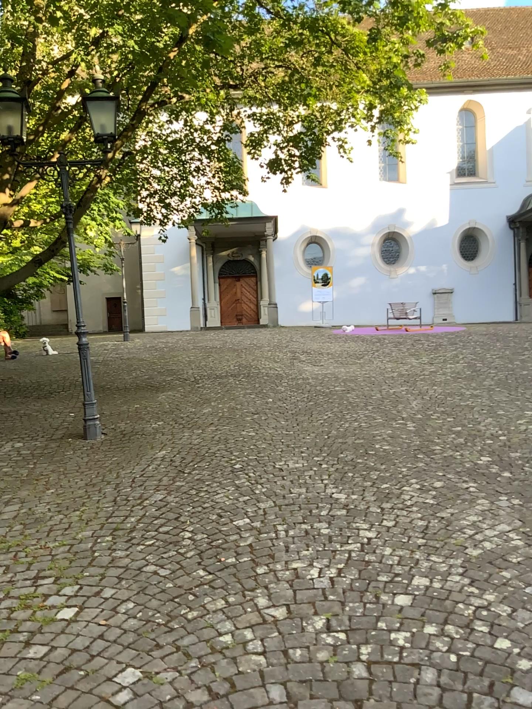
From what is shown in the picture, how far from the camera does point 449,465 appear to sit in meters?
4.15

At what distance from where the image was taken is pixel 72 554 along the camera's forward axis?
3156 mm

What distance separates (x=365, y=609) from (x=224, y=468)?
7.33 feet

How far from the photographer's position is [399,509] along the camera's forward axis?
11.2 ft

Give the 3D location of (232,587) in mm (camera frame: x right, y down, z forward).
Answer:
(-143, 1073, 2627)

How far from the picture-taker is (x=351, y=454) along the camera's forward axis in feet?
15.2

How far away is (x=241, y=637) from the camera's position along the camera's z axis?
2244 millimetres

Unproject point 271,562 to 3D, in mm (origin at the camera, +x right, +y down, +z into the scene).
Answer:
(32, 1037, 2834)

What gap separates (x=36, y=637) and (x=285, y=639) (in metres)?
1.00

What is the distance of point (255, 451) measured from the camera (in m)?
4.87

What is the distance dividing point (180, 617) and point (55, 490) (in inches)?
89.4

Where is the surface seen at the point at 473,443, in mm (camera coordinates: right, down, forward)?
(1646, 760, 4641)

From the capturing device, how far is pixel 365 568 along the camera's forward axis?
8.91ft

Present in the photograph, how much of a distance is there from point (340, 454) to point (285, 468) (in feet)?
1.76

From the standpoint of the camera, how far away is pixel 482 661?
6.53 ft

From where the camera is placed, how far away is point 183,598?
2.57m
